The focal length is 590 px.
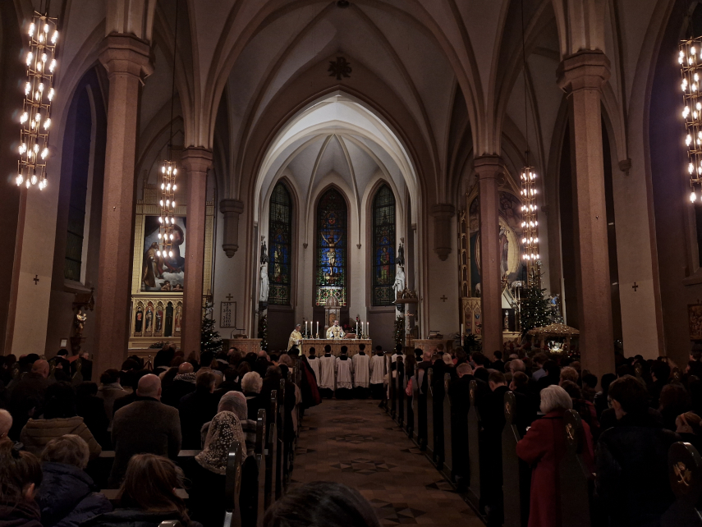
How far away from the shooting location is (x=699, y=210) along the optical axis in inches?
476

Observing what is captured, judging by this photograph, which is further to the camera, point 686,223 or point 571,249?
point 571,249

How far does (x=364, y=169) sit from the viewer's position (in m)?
28.8

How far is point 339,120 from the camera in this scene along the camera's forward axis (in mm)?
24906

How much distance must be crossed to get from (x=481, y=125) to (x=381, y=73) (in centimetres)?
761

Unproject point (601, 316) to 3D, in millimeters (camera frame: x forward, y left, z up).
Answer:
(8477, -3625, -767)

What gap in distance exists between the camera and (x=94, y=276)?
53.0ft

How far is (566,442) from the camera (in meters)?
3.21

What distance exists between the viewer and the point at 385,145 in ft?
80.6

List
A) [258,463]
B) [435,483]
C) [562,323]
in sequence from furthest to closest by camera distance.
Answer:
[562,323]
[435,483]
[258,463]

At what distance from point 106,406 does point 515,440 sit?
3807 mm

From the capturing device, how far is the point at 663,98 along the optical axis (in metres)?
13.1

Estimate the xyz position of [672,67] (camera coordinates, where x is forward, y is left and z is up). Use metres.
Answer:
(12.81, -7.02, 4.28)

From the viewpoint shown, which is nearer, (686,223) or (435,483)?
(435,483)

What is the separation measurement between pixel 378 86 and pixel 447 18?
269 inches

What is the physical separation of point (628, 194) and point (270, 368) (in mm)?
10309

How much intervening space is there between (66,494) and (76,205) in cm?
1462

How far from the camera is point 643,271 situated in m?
12.9

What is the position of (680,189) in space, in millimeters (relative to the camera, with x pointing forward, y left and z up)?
(12727, -7155, 1615)

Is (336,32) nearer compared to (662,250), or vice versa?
(662,250)

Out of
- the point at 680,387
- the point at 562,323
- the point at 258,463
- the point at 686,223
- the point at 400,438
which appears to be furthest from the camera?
the point at 562,323

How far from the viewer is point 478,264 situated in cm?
2078

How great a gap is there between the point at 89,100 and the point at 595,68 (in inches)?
518
